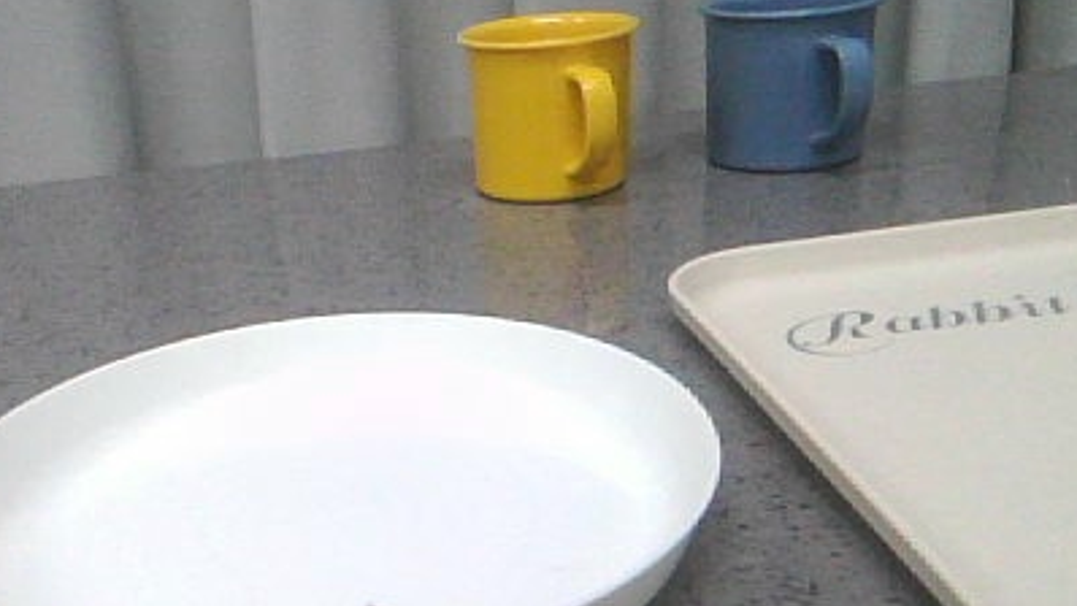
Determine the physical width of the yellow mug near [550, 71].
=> 6.7 cm
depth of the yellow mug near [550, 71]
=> 54.4 cm
